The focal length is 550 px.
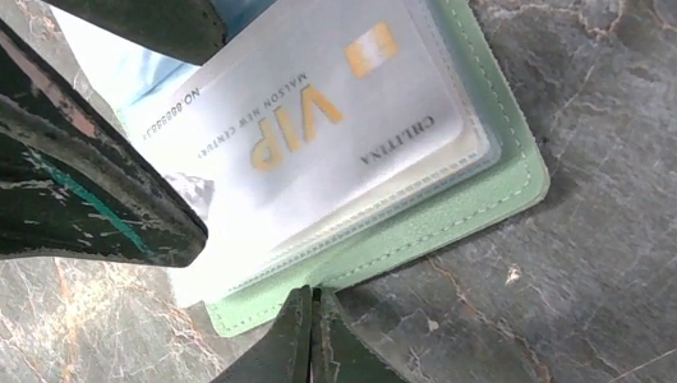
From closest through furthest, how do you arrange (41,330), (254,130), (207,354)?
1. (254,130)
2. (207,354)
3. (41,330)

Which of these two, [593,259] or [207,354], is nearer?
[593,259]

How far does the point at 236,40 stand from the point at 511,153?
0.072 meters

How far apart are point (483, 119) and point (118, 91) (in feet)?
0.338

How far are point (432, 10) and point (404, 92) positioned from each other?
0.019 meters

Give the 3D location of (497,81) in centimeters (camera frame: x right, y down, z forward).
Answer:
(3.5, -2.4, 12.6)

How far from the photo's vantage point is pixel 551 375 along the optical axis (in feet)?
0.428

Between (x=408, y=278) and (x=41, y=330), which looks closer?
(x=408, y=278)

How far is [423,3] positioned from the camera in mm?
126

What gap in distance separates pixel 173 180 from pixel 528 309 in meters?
0.099

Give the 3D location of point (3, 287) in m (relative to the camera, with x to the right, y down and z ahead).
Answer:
(-0.132, 0.038, 0.210)

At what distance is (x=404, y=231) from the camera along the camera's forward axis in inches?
5.43

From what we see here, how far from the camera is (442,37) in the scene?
12.5cm

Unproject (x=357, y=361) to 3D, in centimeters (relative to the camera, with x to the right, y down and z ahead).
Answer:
(0.3, 2.9, 9.1)

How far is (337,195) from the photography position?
0.134 metres

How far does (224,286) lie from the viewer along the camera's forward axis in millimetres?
152

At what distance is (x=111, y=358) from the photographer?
190mm

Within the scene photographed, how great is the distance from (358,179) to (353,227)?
0.50 inches

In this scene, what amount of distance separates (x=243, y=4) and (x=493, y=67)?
0.212 feet

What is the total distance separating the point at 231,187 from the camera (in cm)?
14.5

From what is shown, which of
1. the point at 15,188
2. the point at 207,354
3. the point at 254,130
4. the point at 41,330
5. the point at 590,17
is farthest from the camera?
the point at 41,330

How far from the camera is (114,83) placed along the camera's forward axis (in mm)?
160

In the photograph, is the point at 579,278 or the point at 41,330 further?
the point at 41,330
